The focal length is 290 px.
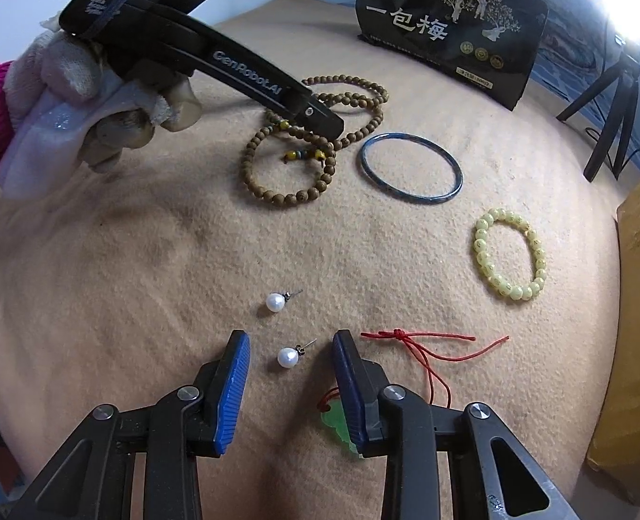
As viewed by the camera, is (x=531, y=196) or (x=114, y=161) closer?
(x=114, y=161)

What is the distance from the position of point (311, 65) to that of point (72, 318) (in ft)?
0.997

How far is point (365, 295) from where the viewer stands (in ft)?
0.439

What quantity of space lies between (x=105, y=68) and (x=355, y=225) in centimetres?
15.0

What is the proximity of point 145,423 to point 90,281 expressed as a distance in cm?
11.8

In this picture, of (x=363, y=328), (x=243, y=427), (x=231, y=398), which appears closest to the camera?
(x=231, y=398)

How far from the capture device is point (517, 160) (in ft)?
0.642

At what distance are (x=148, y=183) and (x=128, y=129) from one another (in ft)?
0.181

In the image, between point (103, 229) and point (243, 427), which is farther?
point (103, 229)

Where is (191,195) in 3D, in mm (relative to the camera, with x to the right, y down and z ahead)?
(-78, -40, 163)

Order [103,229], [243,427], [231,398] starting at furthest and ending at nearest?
[103,229] > [243,427] > [231,398]

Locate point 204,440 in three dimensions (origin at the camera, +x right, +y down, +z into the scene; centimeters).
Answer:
(-2.8, 4.6, 5.9)

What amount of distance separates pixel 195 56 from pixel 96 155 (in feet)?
0.294

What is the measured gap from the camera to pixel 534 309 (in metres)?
0.131

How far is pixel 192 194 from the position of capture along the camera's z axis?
16.3 centimetres

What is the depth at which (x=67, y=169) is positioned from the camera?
11.2 centimetres

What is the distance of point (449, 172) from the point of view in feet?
0.582

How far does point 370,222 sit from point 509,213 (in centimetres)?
9.6

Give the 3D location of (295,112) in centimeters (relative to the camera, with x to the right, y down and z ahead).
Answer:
(-1.0, -7.0, 12.5)

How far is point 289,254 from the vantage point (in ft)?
0.472

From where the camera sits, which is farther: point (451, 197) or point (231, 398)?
point (451, 197)

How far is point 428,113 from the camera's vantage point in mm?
215

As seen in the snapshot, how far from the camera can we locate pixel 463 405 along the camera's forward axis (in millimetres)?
108
